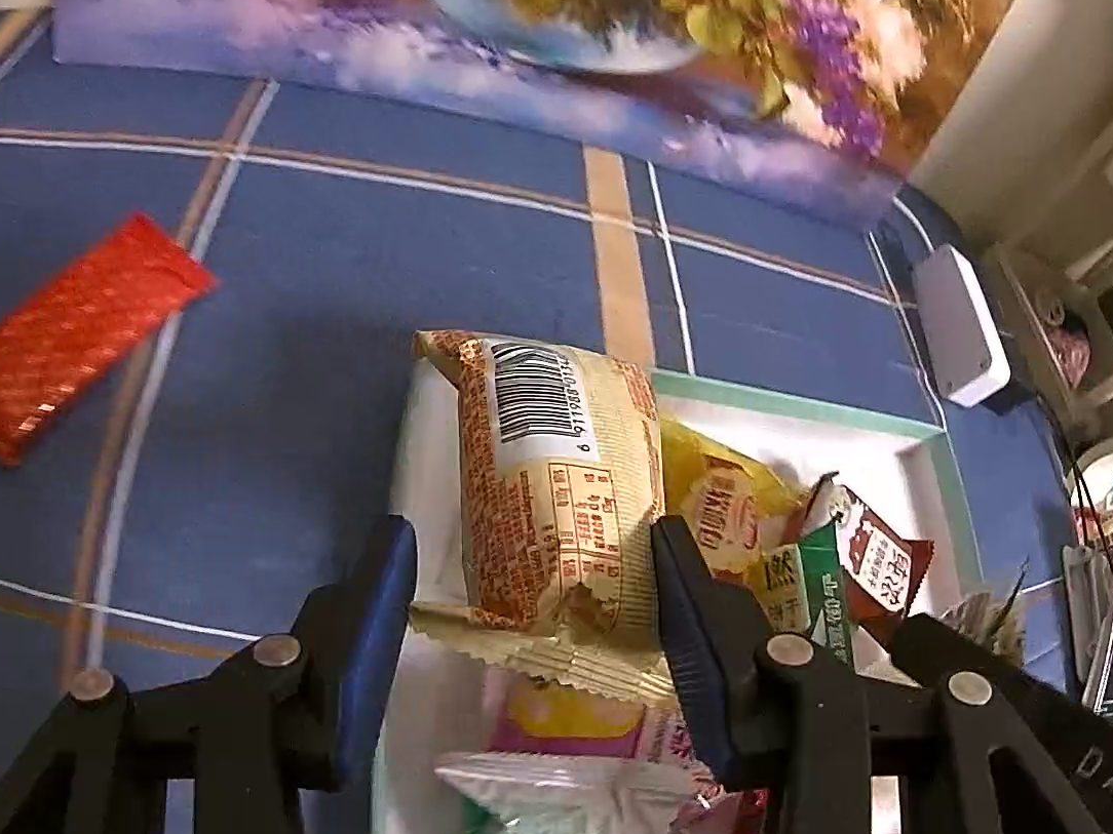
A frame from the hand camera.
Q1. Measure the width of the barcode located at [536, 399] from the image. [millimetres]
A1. 19 mm.

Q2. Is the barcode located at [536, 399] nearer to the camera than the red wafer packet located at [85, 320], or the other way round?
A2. The barcode.

